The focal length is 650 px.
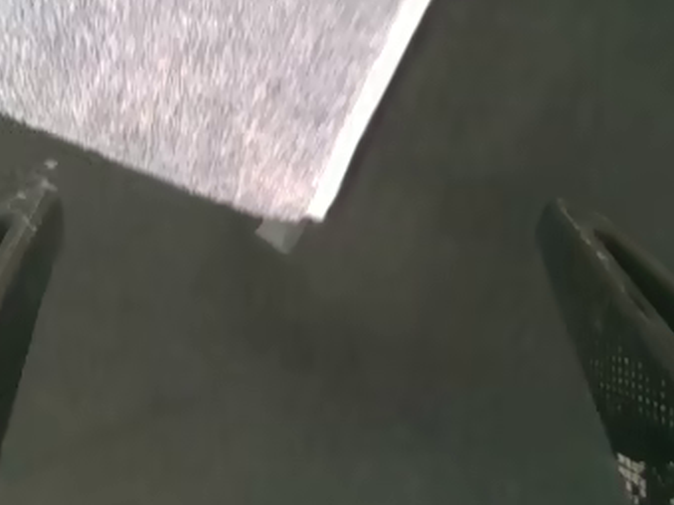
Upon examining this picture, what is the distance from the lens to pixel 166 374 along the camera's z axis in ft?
0.772

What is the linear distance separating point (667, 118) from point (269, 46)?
124 millimetres

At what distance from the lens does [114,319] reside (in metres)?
0.223

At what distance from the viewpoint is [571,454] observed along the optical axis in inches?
10.63

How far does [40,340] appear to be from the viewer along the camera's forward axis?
0.224 meters

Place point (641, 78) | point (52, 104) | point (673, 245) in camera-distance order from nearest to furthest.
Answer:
point (52, 104) → point (641, 78) → point (673, 245)

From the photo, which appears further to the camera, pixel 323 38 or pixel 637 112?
pixel 637 112

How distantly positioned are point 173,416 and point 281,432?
42mm

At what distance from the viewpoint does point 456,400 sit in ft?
0.830

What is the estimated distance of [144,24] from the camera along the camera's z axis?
0.178 metres

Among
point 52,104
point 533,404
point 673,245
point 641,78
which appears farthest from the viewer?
point 533,404

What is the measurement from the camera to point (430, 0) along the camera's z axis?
0.188 m

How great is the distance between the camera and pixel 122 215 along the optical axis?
0.206 m

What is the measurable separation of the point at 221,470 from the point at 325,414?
0.050 metres

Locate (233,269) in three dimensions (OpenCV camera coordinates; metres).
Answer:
(-0.036, 0.006, 0.219)

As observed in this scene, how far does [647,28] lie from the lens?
0.655ft

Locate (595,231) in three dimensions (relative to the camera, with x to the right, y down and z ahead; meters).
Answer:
(0.043, -0.004, 0.117)

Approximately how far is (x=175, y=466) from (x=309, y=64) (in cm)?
16.6

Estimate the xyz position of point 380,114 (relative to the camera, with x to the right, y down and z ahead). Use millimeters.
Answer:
(13, -42, 201)

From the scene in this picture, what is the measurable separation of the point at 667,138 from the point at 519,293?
0.066 meters

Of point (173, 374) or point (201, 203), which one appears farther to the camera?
point (173, 374)

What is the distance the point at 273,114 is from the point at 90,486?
0.172 meters
